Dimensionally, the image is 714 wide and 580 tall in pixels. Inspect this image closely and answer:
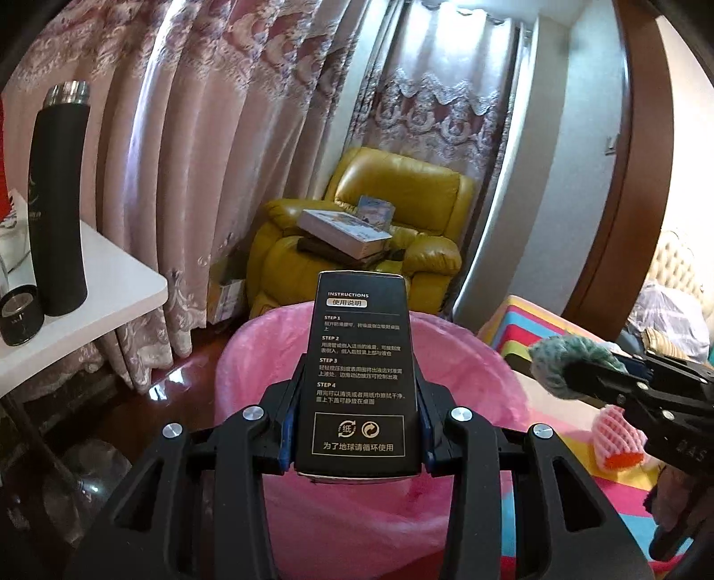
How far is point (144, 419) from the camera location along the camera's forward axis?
65.4cm

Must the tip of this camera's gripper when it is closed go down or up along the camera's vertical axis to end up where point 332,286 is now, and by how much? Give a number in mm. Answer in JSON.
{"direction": "up", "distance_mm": 38}

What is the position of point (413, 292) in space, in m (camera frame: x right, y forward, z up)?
(0.197, 1.010, 0.008)

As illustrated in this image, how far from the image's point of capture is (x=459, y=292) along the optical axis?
5.877 feet

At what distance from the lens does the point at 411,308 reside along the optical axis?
1.01 metres

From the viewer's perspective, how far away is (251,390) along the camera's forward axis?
18.4cm

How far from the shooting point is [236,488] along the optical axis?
0.157ft

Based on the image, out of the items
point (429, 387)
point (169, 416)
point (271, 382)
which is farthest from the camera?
point (169, 416)

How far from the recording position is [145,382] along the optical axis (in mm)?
725

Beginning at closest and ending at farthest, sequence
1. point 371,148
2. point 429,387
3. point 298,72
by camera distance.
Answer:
point 429,387
point 298,72
point 371,148

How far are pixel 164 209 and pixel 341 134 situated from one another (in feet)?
4.28

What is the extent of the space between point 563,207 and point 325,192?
137.3 centimetres

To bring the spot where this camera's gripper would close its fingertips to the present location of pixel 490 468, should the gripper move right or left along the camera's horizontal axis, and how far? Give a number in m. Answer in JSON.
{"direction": "right", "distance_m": 0.034}

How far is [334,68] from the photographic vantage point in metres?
1.11

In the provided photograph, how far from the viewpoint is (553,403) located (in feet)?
0.85

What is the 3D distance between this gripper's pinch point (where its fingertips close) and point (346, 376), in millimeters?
39

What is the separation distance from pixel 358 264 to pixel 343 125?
3.735ft

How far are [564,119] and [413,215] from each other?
1.17m

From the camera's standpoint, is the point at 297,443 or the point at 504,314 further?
the point at 504,314

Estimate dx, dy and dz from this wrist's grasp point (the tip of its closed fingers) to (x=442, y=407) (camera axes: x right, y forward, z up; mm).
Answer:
(29, -43, -5)

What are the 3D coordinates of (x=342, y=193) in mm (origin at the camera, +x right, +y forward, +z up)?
(-108, 1582, 608)

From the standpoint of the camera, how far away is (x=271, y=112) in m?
0.96

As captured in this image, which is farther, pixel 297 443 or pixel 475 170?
pixel 475 170

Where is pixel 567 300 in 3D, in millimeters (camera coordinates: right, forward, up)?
(733, 773, -22)

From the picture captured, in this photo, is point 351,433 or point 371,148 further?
point 371,148

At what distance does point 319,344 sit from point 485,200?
5.906 ft

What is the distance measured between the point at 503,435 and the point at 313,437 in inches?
2.41
